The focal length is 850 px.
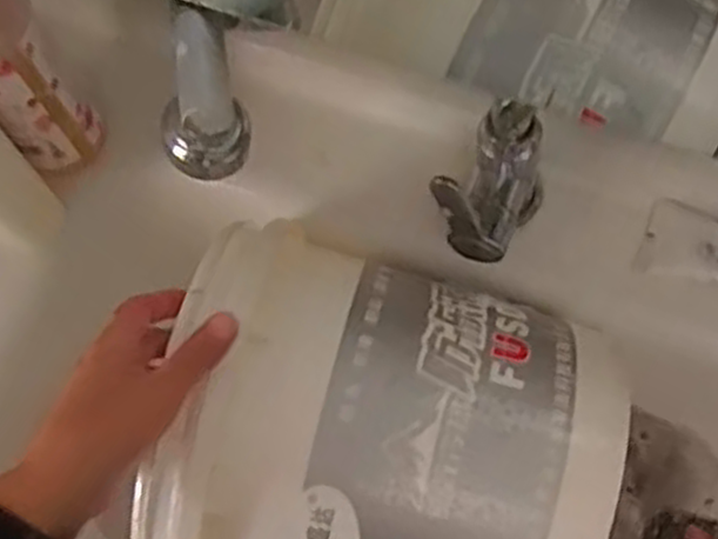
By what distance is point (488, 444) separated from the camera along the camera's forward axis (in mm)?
462

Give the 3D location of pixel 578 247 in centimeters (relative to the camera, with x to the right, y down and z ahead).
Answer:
(15.8, -1.3, 61.4)

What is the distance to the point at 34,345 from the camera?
1.996ft

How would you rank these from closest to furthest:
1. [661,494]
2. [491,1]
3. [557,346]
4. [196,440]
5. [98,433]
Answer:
[98,433], [196,440], [557,346], [491,1], [661,494]

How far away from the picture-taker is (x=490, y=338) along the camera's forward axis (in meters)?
0.505

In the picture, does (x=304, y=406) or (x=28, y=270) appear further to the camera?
(x=28, y=270)

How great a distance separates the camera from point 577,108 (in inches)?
22.13

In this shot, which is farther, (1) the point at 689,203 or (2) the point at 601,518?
(1) the point at 689,203

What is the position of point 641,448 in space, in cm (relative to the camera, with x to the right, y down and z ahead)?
(22.5, 14.3, 65.4)

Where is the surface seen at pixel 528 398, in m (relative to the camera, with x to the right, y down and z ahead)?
(0.097, 0.075, 0.476)

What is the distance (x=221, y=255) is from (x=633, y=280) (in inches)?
11.24

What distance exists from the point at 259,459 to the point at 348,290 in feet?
0.384

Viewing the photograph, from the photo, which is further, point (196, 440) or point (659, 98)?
point (659, 98)

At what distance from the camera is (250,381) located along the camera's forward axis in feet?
1.510

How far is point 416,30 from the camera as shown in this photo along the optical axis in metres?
0.570

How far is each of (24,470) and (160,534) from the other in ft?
0.318

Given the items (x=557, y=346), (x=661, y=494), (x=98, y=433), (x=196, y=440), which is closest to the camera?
(x=98, y=433)

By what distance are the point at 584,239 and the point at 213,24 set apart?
0.959ft

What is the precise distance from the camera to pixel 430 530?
1.499 ft

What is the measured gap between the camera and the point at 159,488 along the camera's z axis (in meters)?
0.458

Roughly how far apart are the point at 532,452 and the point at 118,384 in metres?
0.225

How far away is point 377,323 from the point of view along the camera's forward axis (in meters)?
0.499

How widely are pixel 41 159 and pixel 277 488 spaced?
321mm
